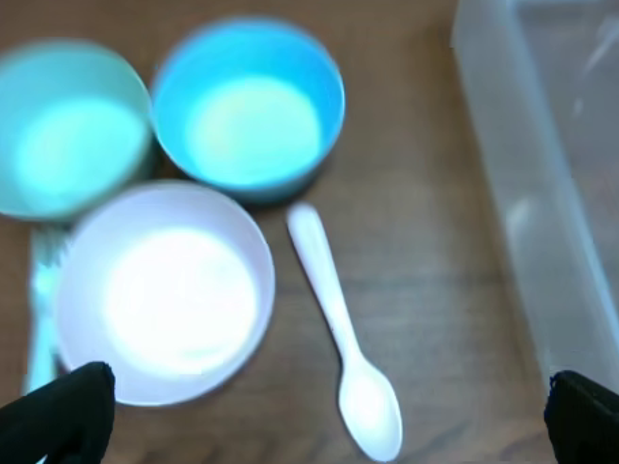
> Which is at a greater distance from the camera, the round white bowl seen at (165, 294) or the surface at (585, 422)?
the round white bowl seen at (165, 294)
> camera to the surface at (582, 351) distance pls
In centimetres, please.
~21.3 cm
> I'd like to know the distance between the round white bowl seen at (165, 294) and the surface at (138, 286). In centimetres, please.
~1.8 cm
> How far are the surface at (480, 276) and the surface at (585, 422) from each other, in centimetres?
~21.2 cm
